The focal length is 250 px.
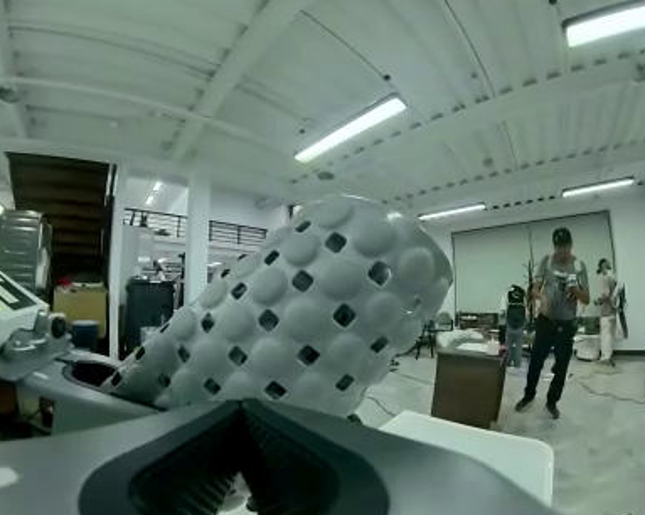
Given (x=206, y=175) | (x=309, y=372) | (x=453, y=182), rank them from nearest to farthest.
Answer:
(x=309, y=372)
(x=206, y=175)
(x=453, y=182)

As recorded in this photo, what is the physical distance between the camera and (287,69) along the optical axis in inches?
68.64

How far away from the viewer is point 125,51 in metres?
1.156

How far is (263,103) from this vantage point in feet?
6.841

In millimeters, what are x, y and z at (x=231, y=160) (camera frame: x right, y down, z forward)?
(-1099, -1258, 2989)

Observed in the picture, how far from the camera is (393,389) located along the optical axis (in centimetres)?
304.9

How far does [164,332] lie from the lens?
0.457 feet

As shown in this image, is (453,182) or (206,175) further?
(453,182)

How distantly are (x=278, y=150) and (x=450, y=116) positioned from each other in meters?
1.806

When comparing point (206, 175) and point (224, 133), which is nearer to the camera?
point (224, 133)

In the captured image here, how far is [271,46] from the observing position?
150.6cm

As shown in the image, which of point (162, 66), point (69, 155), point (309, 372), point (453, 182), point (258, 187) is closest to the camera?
point (309, 372)

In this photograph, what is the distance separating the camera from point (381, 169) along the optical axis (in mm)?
3560

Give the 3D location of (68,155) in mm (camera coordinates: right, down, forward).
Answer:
(-2505, -1149, 1675)

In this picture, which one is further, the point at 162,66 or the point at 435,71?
the point at 435,71

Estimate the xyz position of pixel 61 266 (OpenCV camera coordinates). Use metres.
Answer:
(-3.693, 0.078, 2.408)

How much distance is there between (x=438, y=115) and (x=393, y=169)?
120.9cm

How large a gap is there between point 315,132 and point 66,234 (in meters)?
3.602

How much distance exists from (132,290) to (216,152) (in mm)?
1929

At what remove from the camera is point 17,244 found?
1.320 meters

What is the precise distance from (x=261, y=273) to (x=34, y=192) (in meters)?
3.821

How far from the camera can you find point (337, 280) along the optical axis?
0.135 meters

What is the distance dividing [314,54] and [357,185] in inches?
100.58
